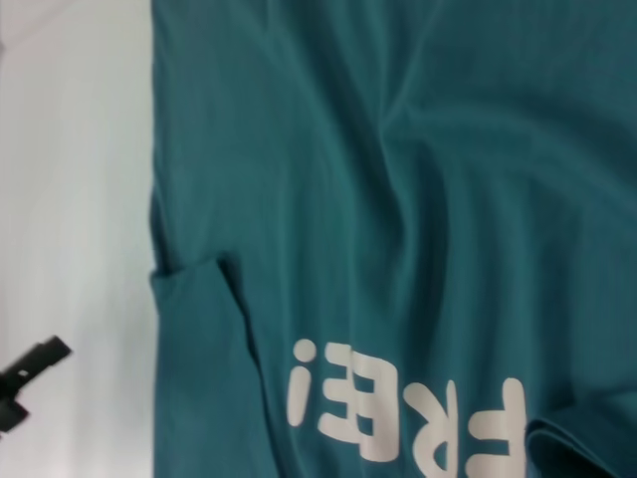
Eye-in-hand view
<question>Pixel (30, 111) — depth, in cm? A rough figure will do. Tell me briefly.</question>
<answer>The z-distance from the camera to pixel (30, 111) is 68 cm.</answer>
<question>how far pixel (81, 311) from pixel (532, 440)
Answer in cm. A rough figure will do. Tell me briefly.</question>
<answer>The segment joining pixel (81, 311) and pixel (532, 440) has a length of 45 cm.</answer>
<question>farther from camera: pixel (532, 440) or pixel (326, 259)? Tell me briefly.</question>
<answer>Out of pixel (532, 440) and pixel (326, 259), the one further from the camera is pixel (326, 259).</answer>
<question>Can you tell me which is farther away, pixel (81, 311) or pixel (323, 381)? Tell me briefly.</question>
<answer>Out of pixel (81, 311) and pixel (323, 381), the one further from the camera is pixel (81, 311).</answer>
<question>From where the camera is, is pixel (449, 47) the more distant one compared to pixel (327, 395)? (Y/N)</question>
<answer>N.</answer>
<question>Roughly how far is pixel (449, 47) from pixel (323, 381) in the actual scene, in cm? A rough figure will do. Tell me briefly.</question>
<answer>Straight-line distance, pixel (449, 47) to pixel (323, 381): 19 cm.</answer>
<question>Measure the straight-line distance from pixel (327, 395) to pixel (30, 111). Answer in cm. A rough figure will do. Tell me briefly.</question>
<answer>The distance separating pixel (327, 395) and pixel (30, 111) is roughly 52 cm.</answer>
